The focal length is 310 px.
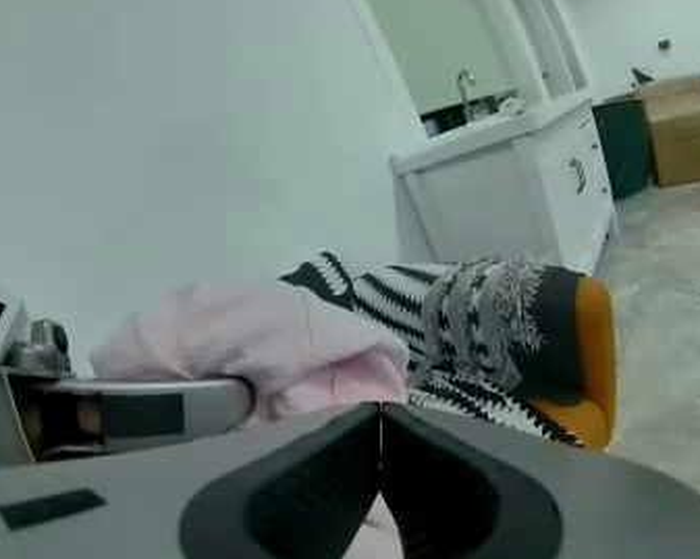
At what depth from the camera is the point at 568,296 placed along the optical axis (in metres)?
0.376

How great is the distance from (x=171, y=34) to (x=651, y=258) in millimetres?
1914

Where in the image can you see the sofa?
(599, 339)

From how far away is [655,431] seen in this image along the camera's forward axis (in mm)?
526

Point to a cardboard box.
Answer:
(694, 127)

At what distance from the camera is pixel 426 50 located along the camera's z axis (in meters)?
1.348

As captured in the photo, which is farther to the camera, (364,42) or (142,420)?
(364,42)

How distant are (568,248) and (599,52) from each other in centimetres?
461.4

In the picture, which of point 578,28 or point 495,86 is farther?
point 578,28

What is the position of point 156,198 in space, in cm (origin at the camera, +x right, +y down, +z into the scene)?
(-44.0, -17.4, 64.8)

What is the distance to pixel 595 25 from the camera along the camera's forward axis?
106.95 inches

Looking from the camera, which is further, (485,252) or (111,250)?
(485,252)

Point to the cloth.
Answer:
(250, 339)

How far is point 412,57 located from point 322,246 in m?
1.134

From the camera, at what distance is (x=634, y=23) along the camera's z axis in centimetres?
234.6

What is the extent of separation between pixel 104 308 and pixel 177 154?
14.85 inches

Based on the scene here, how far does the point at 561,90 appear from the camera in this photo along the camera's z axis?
2400 mm

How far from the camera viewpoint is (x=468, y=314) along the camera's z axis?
0.498 m

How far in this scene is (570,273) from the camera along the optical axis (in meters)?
0.401

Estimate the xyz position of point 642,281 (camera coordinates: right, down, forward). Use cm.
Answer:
(116.2, 3.6, 94.5)
